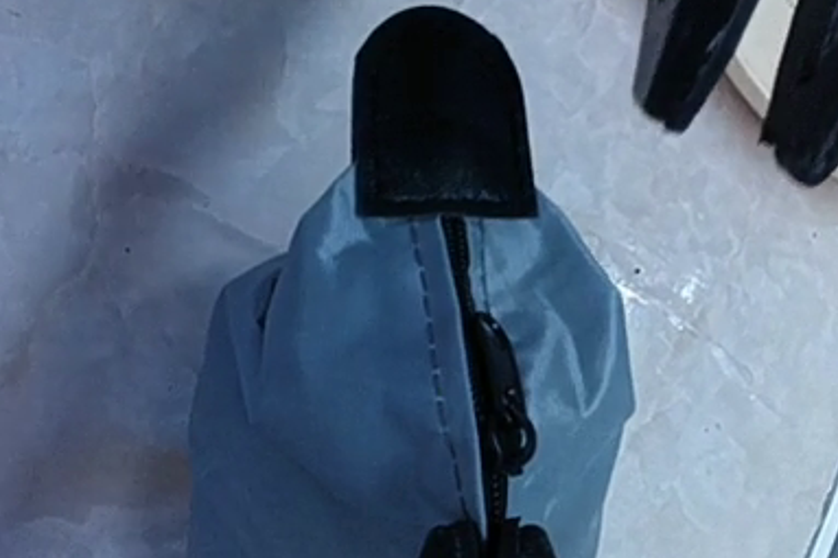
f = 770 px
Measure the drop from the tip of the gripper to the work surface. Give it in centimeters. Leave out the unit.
11.2
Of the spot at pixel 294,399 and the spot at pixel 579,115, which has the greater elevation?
spot at pixel 294,399
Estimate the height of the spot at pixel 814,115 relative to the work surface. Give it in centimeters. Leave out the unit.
14.7
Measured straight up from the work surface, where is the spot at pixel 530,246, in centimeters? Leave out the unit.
10.3
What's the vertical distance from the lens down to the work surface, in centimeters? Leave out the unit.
21.1
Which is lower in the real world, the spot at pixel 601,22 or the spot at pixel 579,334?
spot at pixel 601,22
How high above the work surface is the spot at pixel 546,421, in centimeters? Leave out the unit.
11.3
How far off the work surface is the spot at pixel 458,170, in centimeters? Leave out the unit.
10.1
